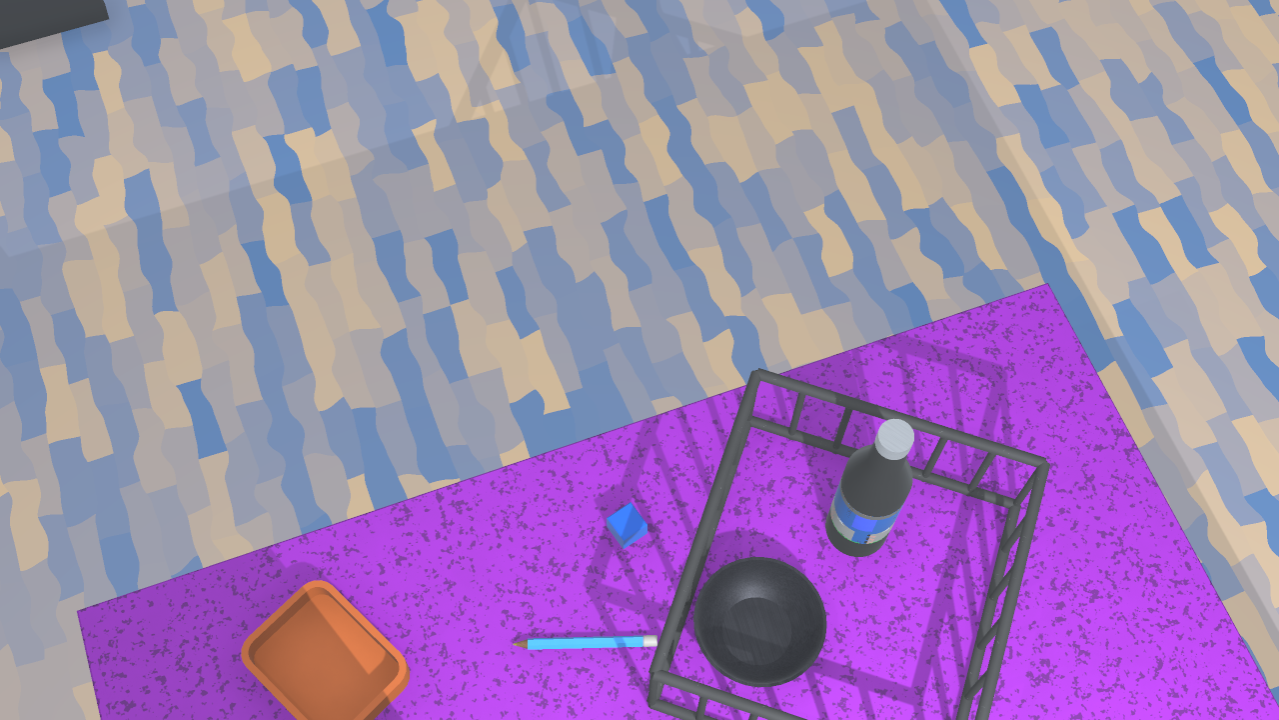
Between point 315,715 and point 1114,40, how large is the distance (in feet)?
6.09

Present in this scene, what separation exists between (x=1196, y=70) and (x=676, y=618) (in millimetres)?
1716

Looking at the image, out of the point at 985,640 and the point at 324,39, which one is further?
the point at 324,39

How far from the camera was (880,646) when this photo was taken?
141.8cm

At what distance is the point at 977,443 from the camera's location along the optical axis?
137.5 cm

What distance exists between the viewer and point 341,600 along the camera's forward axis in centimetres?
140.2

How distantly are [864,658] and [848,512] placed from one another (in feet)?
0.48

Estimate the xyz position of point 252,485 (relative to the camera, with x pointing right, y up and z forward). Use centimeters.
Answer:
(-56.7, -18.4, 223.9)

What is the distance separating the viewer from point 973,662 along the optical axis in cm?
140.1

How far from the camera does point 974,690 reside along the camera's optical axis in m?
1.35

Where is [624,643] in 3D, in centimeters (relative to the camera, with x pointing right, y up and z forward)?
(-1.4, -26.1, 140.6)

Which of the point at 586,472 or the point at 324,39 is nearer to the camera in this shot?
the point at 586,472

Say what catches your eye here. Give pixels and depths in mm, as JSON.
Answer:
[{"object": "tray", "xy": [325, 658], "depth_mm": 1403}, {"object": "pencil", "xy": [589, 642], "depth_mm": 1406}]

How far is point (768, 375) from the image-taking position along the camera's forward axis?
140.0 cm

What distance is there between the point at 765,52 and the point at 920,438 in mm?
1229

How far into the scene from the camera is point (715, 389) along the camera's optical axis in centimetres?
231.4

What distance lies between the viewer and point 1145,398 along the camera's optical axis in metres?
2.32

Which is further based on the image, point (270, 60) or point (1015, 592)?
point (270, 60)
